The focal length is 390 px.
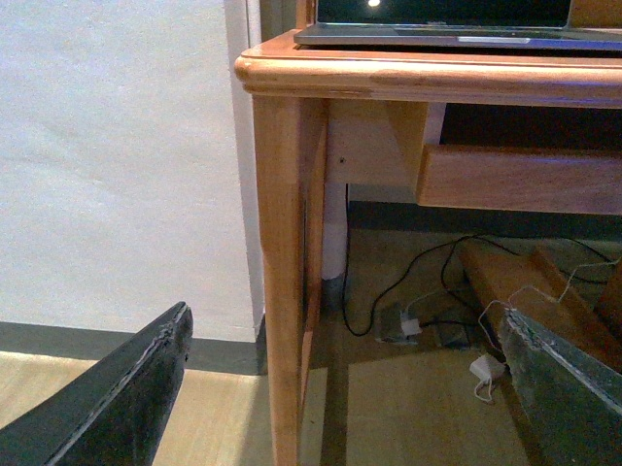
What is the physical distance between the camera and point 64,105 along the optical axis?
602 millimetres

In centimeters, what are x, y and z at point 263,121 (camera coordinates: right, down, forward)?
(-3.6, -9.0, 29.9)

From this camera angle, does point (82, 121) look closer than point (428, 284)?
Yes

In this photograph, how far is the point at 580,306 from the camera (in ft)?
3.190

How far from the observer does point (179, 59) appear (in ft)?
1.811

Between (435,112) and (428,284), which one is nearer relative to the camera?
(435,112)

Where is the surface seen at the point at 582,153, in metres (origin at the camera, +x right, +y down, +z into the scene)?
(0.198, -0.061, 0.279)

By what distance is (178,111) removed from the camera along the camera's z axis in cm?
59.1

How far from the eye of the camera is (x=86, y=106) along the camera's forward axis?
23.62 inches

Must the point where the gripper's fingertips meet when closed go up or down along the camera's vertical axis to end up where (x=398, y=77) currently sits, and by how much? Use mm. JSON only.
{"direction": "up", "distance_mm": 129}

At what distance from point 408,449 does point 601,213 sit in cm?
66.5

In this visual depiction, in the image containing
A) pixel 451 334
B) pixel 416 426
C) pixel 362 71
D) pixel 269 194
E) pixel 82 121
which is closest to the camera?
pixel 362 71

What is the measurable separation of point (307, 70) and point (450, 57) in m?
0.103

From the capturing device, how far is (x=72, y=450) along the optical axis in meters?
0.058

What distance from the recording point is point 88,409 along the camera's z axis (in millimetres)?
64

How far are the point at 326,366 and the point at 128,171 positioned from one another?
0.637 metres

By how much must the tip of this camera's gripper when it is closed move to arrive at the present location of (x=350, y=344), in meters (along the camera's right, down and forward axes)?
(0.097, 0.261, 0.929)

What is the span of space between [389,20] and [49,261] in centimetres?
76.5

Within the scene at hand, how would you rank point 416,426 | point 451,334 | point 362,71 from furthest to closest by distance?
1. point 451,334
2. point 416,426
3. point 362,71

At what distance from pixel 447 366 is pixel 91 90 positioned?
949 millimetres

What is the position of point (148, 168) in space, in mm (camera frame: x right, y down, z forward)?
(-272, -116, 647)

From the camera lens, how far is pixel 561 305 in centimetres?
102.0

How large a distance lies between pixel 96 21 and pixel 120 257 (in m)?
0.412

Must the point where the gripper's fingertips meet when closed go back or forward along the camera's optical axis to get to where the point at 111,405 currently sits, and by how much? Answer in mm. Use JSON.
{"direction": "back", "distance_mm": 35}

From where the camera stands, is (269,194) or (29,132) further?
(29,132)

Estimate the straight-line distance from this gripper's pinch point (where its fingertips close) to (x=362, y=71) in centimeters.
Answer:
21.0

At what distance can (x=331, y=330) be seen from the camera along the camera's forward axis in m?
1.073
